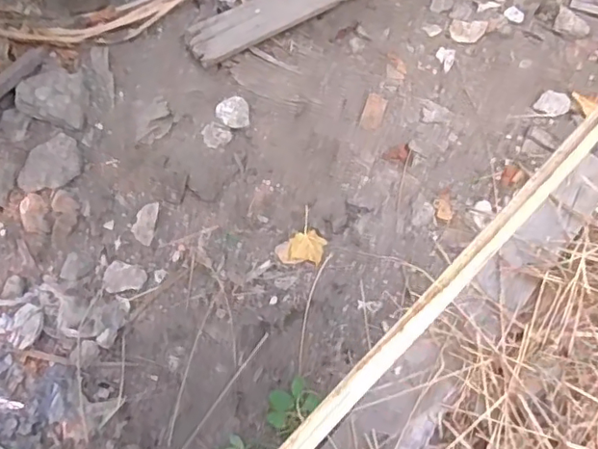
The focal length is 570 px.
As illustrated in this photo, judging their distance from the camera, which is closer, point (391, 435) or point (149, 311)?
point (391, 435)

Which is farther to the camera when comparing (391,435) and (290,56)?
(290,56)

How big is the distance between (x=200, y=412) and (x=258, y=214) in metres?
0.361

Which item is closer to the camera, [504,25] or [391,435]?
[391,435]

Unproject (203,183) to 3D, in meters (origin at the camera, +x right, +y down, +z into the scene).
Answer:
(-0.173, -0.070, 1.024)

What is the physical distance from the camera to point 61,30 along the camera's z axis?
3.663 ft

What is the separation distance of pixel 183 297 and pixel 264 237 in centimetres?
17.7

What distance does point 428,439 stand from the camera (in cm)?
81.7

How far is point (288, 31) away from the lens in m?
1.159

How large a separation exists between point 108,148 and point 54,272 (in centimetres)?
24.7

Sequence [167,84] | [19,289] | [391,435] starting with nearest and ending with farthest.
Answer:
[391,435] < [19,289] < [167,84]

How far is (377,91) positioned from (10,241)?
0.724 meters

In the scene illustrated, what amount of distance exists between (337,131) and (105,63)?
1.524 feet

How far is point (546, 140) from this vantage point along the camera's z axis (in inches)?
43.07

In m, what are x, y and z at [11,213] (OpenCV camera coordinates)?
(-0.506, -0.016, 0.985)

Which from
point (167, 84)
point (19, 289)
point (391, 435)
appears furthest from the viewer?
point (167, 84)

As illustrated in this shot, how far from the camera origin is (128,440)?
79.6 cm

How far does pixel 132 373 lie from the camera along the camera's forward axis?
85.6 centimetres

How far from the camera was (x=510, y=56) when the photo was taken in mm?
1175

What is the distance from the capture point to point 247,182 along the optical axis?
1033 mm

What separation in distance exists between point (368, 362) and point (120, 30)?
1020 millimetres

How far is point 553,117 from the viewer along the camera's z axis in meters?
1.121

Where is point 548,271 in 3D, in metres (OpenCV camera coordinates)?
(0.403, 0.080, 0.935)
